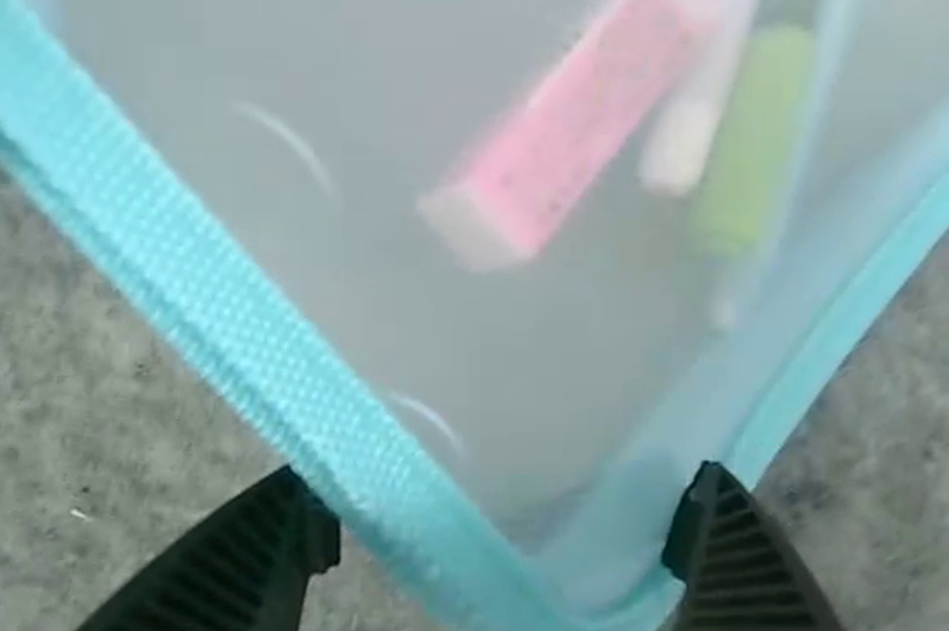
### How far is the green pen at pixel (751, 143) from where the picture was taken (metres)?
approx. 0.169 metres

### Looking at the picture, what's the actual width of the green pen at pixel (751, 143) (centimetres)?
approx. 1.7 centimetres

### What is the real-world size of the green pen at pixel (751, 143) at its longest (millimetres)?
approx. 50 millimetres

